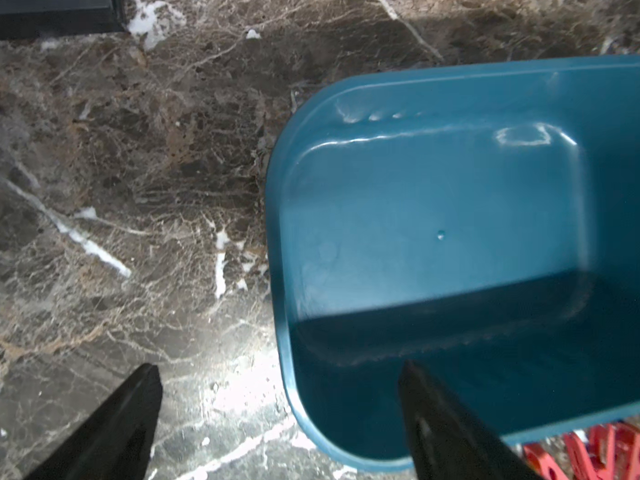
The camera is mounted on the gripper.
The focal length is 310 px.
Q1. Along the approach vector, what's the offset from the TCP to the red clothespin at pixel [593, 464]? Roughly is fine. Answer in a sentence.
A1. The forward offset of the red clothespin at pixel [593, 464] from the gripper's fingertips along the gripper's pointing direction is 0.05m.

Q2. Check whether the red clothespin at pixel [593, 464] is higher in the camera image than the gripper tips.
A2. No.

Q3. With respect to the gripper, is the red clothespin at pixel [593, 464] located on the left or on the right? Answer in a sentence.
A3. For alignment with the red clothespin at pixel [593, 464], the direction of travel is right.

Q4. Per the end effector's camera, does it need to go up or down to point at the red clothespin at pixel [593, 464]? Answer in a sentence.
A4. In this camera frame, the fingers aim at the red clothespin at pixel [593, 464] once they move down.

